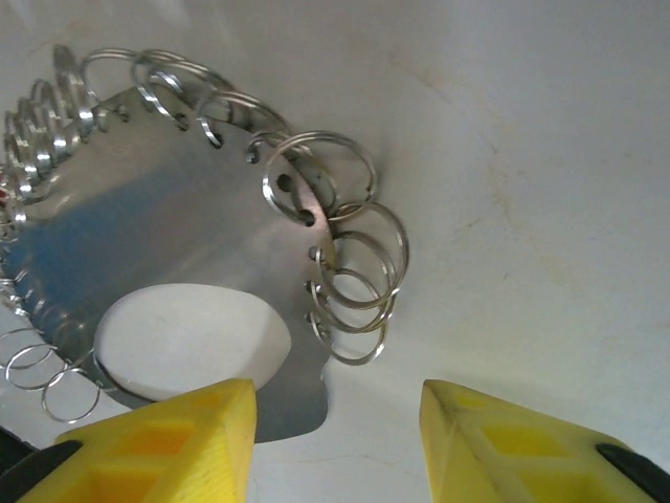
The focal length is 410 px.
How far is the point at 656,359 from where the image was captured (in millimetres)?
77

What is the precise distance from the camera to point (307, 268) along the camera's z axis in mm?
105

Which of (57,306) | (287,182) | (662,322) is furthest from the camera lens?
(57,306)

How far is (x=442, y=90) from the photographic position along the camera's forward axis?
0.07m

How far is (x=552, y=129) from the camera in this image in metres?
0.07

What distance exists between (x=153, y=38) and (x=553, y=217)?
9.5 centimetres

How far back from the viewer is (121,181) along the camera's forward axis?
12.1 cm

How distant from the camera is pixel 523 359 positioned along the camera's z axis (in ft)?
0.29

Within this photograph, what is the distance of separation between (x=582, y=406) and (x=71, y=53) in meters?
0.15

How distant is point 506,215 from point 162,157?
87mm

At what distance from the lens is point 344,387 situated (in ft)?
0.39

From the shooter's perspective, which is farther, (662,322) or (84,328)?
(84,328)

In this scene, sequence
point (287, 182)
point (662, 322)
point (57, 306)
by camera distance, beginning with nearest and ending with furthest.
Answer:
point (662, 322), point (287, 182), point (57, 306)

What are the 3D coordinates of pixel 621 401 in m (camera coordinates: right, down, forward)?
(0.059, 0.031, 0.083)

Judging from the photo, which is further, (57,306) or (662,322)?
(57,306)

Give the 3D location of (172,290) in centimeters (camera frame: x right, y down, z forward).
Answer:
(-5.2, 1.3, 13.4)

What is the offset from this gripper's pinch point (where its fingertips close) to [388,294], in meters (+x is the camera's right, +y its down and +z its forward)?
(0.012, -0.023, 0.002)

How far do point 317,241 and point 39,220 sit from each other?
0.372 feet

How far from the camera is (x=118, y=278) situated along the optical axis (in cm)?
14.4

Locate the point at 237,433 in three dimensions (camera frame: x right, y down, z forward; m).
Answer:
(-0.018, 0.035, 0.078)

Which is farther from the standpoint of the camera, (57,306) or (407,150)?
(57,306)

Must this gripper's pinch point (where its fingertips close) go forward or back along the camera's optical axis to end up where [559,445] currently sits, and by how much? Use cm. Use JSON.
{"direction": "back", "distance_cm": 3.0}

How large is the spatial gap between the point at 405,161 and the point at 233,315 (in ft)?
0.24

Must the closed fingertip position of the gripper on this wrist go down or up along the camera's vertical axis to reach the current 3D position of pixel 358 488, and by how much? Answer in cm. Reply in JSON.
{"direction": "down", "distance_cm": 4.5}

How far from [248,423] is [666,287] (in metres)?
0.08

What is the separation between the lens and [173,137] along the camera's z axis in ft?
0.35

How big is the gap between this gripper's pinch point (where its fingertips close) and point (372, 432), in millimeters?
35
